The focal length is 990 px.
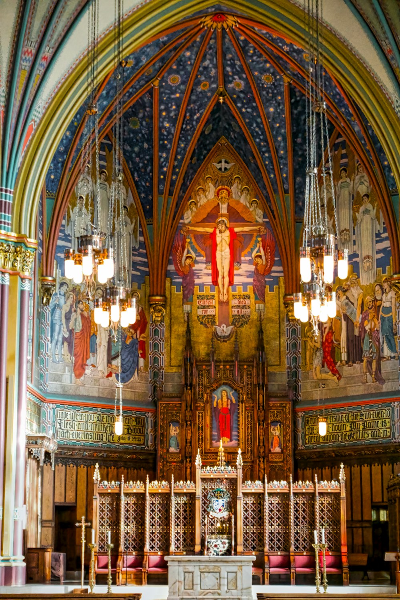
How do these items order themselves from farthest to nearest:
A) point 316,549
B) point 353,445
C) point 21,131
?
point 353,445 → point 21,131 → point 316,549

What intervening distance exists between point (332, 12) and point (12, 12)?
7.51 m

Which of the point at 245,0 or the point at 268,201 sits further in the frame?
the point at 268,201

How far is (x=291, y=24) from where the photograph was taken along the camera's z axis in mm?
24531

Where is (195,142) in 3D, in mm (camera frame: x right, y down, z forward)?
(-143, -4880, 30703)

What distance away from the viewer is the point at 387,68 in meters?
23.5

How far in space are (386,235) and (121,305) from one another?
10.7 metres

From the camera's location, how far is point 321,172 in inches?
1180

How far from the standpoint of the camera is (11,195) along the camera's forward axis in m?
22.9

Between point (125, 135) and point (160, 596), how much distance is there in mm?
14697

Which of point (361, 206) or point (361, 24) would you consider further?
point (361, 206)

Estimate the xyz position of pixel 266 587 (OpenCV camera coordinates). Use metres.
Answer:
(1.50, 6.52, 22.48)

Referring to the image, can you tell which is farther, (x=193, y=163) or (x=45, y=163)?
(x=193, y=163)

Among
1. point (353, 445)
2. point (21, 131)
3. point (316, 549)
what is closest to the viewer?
point (316, 549)

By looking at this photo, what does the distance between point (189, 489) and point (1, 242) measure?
7365 millimetres

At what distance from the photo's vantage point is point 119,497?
2377 cm

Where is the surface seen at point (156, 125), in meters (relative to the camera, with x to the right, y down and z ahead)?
(-1.33, -5.30, 30.06)

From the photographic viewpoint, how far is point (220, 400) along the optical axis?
29.3m

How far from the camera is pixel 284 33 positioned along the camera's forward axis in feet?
81.3

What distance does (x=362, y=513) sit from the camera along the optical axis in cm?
2692

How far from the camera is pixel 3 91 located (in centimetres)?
2245

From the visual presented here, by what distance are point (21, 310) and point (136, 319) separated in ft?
26.8

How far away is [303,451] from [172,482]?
6.32 m
